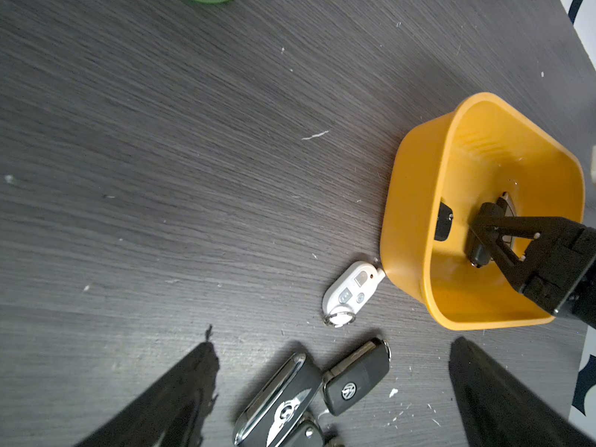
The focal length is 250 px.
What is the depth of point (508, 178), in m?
0.304
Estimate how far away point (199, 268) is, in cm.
15.7
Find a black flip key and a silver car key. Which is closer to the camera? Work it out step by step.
Black flip key: at (358, 373), depth ≈ 20.4 cm
Silver car key: at (276, 408), depth ≈ 17.0 cm
Compare the depths: 17.0 < 20.4
Closer: silver car key
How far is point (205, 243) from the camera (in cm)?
15.7
